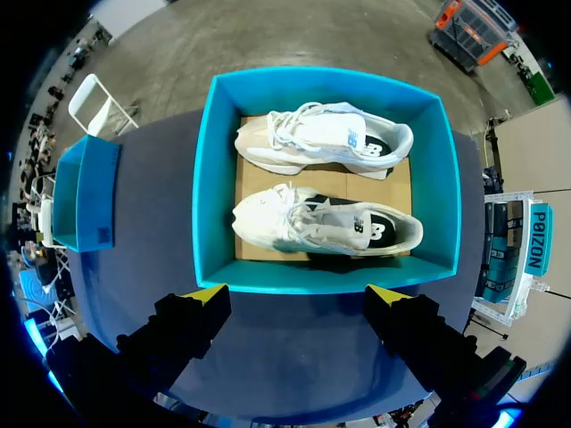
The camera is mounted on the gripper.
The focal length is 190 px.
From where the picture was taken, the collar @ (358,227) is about 0.234 m away.
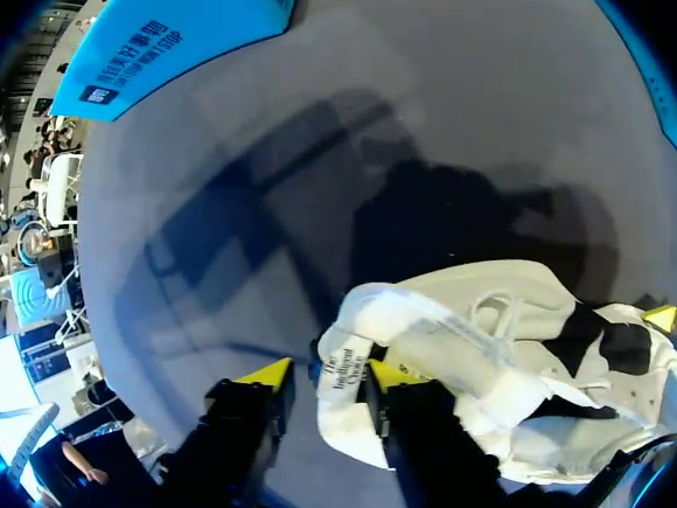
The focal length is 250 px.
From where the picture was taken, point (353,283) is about 0.154 m away.
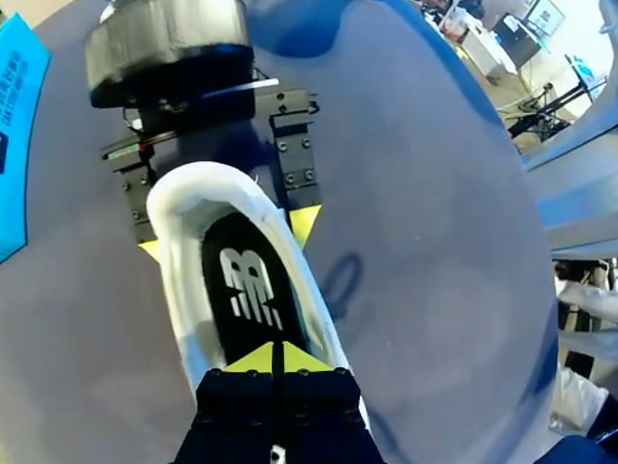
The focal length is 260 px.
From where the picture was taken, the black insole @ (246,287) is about 0.159 m away.
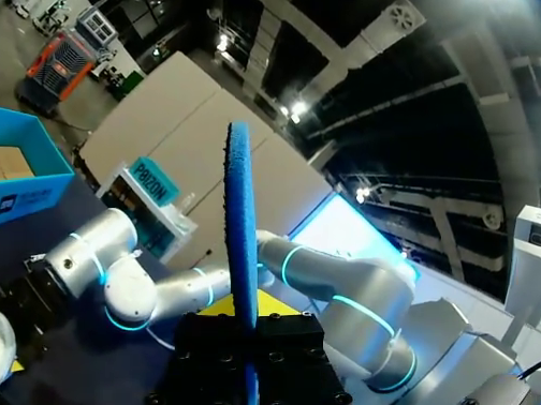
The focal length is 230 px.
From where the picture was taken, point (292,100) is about 5.959 m away.
